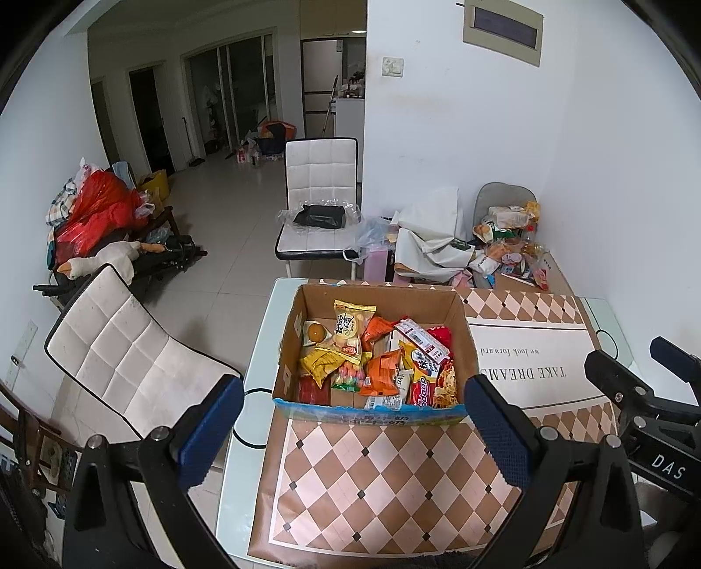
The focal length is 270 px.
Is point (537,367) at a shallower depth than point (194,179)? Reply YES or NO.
YES
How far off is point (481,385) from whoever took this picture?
It's roughly 93mm from the lens.
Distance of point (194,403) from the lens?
It's about 745mm away.
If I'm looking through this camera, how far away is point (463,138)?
It's about 1023mm away.
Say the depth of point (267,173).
2942mm or so.
